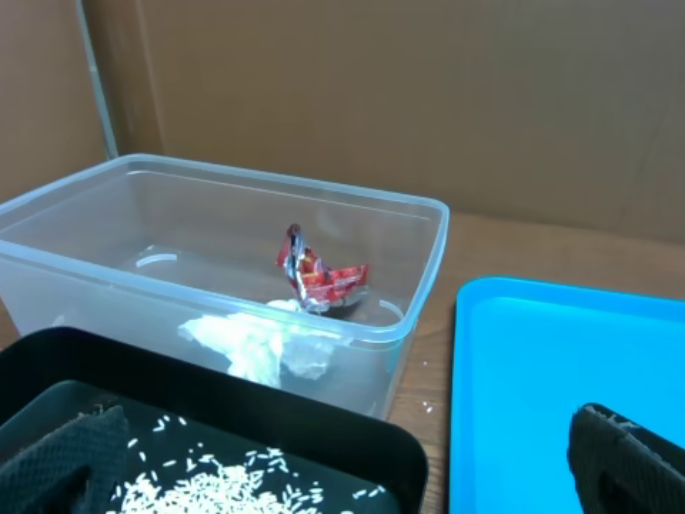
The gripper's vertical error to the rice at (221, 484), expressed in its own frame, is 15.8 cm down.
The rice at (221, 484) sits 20.4 cm from the gripper's fingertips.
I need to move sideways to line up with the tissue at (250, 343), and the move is 5.9 cm left.
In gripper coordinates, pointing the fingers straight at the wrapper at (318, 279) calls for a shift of 2.3 cm left and 8.9 cm down.
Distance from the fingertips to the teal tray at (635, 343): 37.9 cm.
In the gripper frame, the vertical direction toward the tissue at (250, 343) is down.
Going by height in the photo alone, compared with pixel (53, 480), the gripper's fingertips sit higher.
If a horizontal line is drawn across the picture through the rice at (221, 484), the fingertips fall above it.
